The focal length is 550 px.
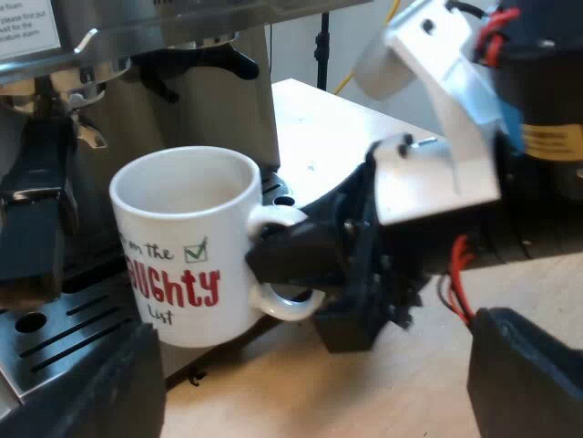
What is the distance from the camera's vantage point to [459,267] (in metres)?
0.230

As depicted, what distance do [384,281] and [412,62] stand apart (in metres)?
0.089

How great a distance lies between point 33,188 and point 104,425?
15.8 cm

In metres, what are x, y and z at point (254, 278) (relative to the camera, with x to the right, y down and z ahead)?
(-0.026, 0.026, 0.318)

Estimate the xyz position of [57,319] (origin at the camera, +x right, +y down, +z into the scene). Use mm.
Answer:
(-154, 55, 356)

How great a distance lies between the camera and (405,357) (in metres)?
0.415

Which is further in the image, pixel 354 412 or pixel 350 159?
pixel 350 159

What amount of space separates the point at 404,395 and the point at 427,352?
0.157 ft

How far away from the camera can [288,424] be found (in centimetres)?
36.3

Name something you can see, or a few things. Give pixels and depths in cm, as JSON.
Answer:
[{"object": "white mug", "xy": [187, 242], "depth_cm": 28.0}, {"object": "dark holder handle", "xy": [36, 201], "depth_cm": 21.8}]

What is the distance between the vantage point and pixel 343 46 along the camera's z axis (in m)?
1.626

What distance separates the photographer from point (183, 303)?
30.6cm

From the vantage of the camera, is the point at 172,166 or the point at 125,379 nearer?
the point at 125,379

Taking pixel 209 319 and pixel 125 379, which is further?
pixel 209 319

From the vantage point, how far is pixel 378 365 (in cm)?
40.8

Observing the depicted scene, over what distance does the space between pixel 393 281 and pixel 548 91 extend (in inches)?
3.95

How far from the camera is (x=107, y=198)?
405mm

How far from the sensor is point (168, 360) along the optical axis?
1.168 ft
